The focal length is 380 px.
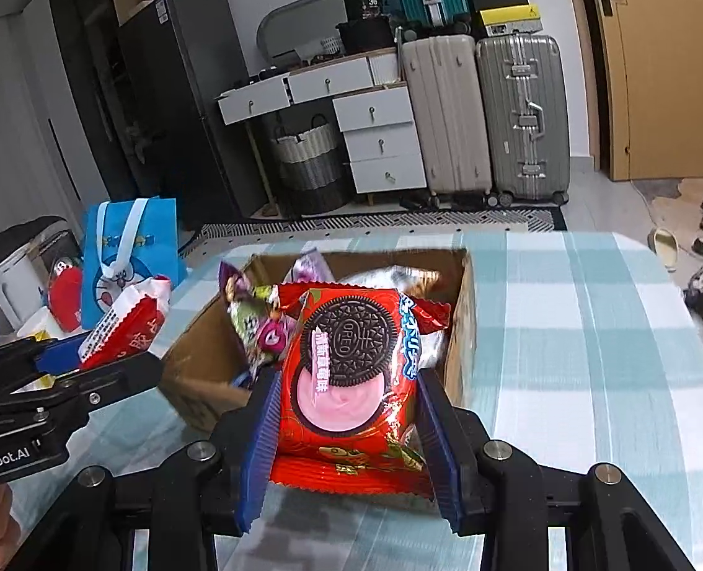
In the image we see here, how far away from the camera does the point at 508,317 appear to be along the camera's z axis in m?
0.385

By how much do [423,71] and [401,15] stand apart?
0.288 meters

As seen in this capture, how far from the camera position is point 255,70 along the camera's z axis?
221.5 centimetres

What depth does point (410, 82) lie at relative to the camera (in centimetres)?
143.4

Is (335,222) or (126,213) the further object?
(335,222)

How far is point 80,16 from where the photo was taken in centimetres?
186.0

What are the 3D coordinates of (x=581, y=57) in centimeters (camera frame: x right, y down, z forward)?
(124.3, -122.5, 149.5)

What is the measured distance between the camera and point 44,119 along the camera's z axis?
2.437 m

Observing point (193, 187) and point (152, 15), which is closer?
point (152, 15)

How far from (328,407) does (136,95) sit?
2.787 m

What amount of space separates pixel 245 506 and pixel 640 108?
2312 mm

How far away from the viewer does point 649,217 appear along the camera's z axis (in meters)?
1.369

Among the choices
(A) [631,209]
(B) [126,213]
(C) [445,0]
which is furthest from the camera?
(A) [631,209]

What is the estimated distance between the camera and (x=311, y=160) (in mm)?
1879

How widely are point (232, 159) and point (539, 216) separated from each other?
178.4cm

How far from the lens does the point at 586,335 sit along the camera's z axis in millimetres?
330

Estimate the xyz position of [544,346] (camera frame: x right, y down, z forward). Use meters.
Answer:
(0.190, 0.060, 0.337)

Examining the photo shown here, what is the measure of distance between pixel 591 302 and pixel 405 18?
4.818 ft

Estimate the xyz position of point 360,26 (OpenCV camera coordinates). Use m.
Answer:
(0.042, -1.110, 1.358)

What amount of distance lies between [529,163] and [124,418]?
1683 millimetres

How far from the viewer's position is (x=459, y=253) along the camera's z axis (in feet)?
0.955

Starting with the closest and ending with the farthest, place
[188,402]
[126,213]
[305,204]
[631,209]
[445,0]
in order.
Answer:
[188,402] → [126,213] → [445,0] → [631,209] → [305,204]
